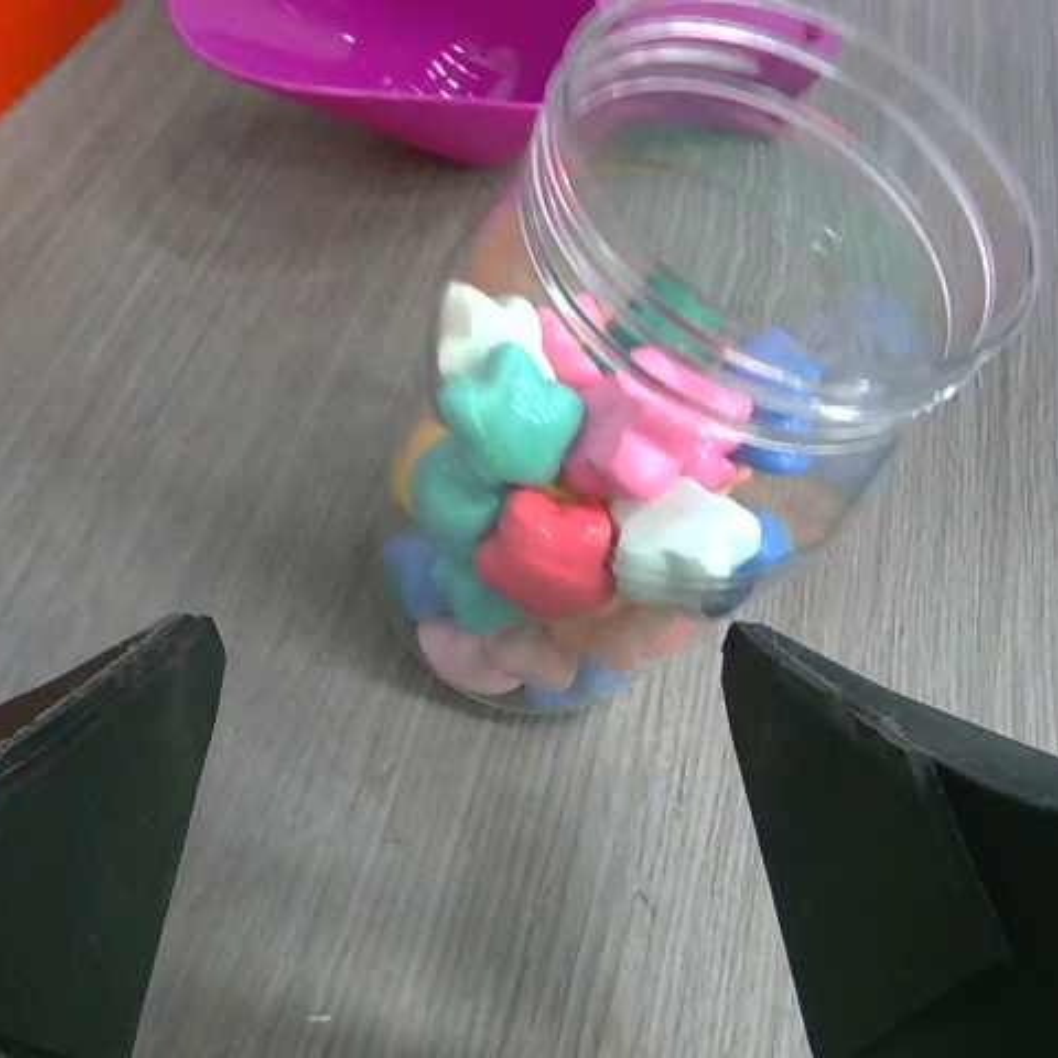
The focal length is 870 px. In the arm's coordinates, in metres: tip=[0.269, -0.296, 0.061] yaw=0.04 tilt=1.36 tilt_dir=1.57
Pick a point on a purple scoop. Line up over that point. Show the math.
Purple scoop: pixel (441, 76)
Where the gripper would land: (445, 687)
Offset right in the image ~ -0.007 m
Offset up in the image ~ 0.184 m
Image right, in the arm's axes = (cos(yaw), sin(yaw)) = (cos(0.04), sin(0.04)) = (0.999, 0.040)
Image up, in the arm's axes = (-sin(yaw), cos(yaw)) = (-0.040, 0.999)
Move = offset right * image right + offset up * image up = -0.007 * (0.999, 0.040) + 0.184 * (-0.040, 0.999) = (-0.014, 0.184) m
Goal = tip + move = (0.269, -0.296) + (-0.014, 0.184) = (0.255, -0.112) m
Distance to move = sqrt((-0.014)**2 + 0.184**2) = 0.185 m
Already lined up (within 0.02 m)? 0.185 >= 0.02, so no
